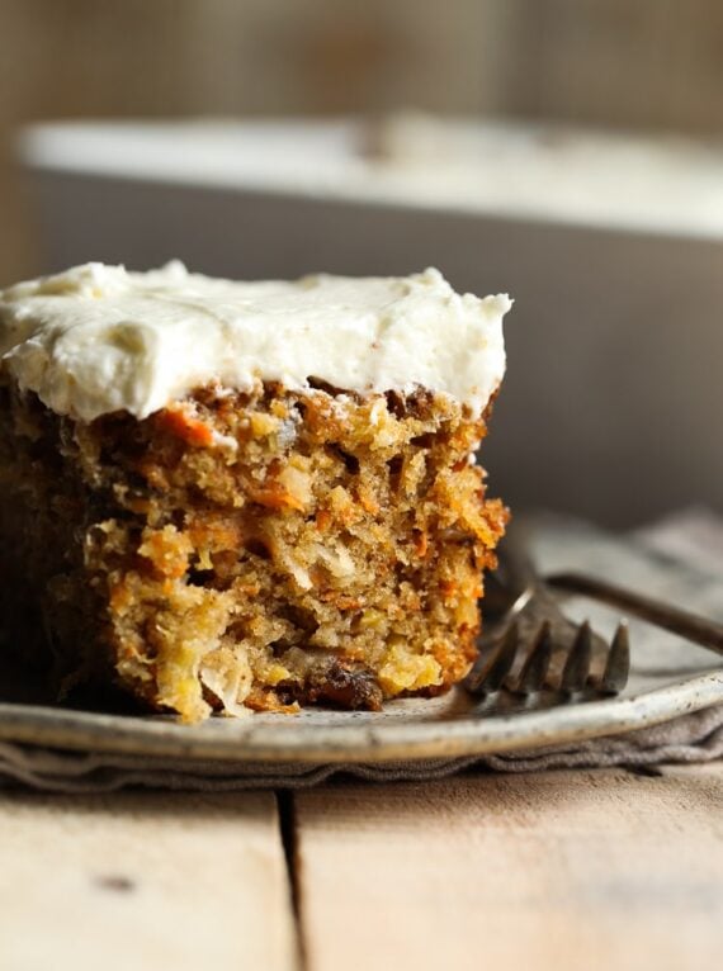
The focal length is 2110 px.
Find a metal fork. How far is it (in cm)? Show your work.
Pixel: (540, 639)
Edge pixels: (486, 592), (615, 694)
Apparent size = sqrt((615 - 486)**2 + (694 - 592)**2) = 164 px
True size ~ 2.5 cm
Distance = focal length * true size / apparent size = 2110 * 2.5 / 164 = 32.2 cm
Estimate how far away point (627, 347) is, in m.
0.424
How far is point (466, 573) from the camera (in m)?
0.320
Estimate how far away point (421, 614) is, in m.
0.319
